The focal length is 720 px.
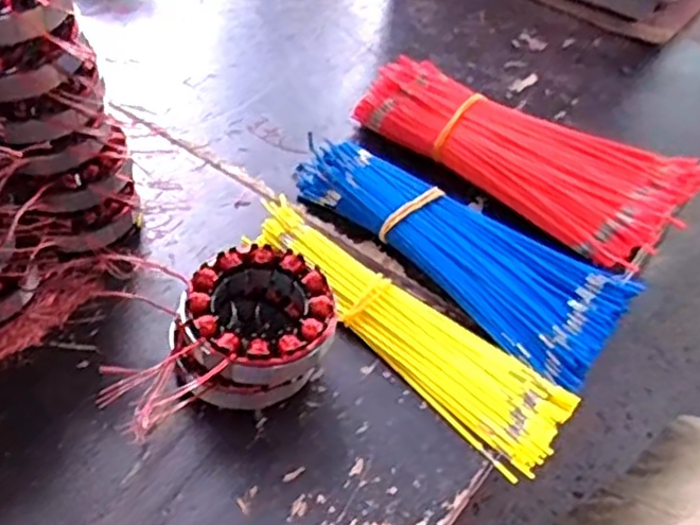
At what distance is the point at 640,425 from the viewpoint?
1.149 metres

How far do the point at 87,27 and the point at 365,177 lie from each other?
386mm

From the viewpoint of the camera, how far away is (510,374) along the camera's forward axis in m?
0.457

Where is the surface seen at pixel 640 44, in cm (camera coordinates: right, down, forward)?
(28.3, -21.3, 78.9)

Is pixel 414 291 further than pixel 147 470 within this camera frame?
Yes

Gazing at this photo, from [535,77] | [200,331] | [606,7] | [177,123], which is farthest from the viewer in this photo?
[606,7]

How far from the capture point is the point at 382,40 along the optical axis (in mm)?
759

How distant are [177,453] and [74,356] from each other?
9.7cm

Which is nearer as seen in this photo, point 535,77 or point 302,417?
point 302,417

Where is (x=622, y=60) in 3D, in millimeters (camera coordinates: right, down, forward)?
(262, -195, 777)

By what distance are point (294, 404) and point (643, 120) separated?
1.522ft

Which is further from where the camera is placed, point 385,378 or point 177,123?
point 177,123

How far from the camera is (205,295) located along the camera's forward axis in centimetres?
40.8

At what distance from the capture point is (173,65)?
0.662 meters

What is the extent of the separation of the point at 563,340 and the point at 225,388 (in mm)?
215

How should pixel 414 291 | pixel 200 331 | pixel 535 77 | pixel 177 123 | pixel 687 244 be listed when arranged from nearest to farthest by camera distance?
pixel 200 331, pixel 414 291, pixel 177 123, pixel 535 77, pixel 687 244

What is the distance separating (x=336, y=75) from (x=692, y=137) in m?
0.326

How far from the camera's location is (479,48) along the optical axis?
75.2cm

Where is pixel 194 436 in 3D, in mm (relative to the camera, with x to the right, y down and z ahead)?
(-91, 102, 410)

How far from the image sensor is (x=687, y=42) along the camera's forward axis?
79.9 centimetres

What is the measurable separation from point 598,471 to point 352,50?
71.6cm

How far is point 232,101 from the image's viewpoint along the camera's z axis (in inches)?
25.06

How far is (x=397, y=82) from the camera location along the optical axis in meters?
0.607
